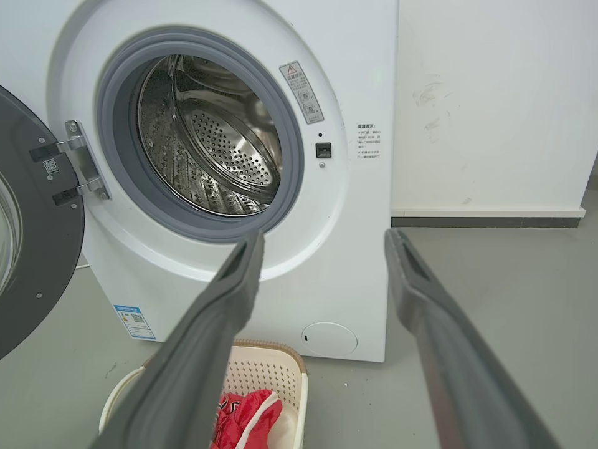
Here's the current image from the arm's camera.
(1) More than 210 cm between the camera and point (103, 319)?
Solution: no
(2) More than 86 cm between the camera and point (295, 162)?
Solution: no
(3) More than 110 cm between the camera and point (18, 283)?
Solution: no
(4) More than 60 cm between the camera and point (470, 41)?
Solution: yes
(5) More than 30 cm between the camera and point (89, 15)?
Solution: yes
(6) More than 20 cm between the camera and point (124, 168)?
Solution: yes
